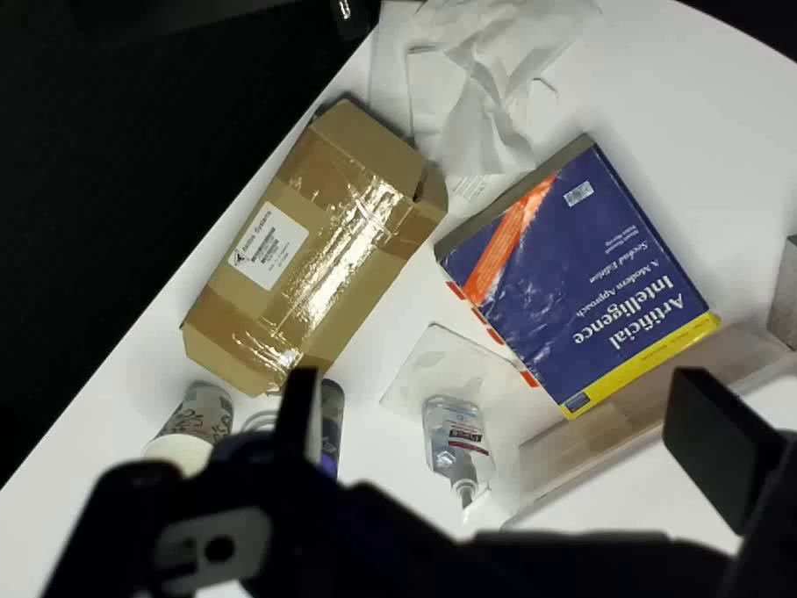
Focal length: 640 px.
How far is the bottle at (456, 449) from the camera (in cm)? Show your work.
Real span: about 6.9 cm
Edge pixels: (427, 457), (487, 442)
Apparent span = sqrt((487 - 427)^2 + (457 - 442)^2) = 62 px
Depth = focal length * real span / apparent span = 640 * 6.9 / 62 = 71.2 cm
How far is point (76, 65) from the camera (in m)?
1.324
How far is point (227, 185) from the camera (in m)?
1.433
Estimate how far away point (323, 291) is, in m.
0.637
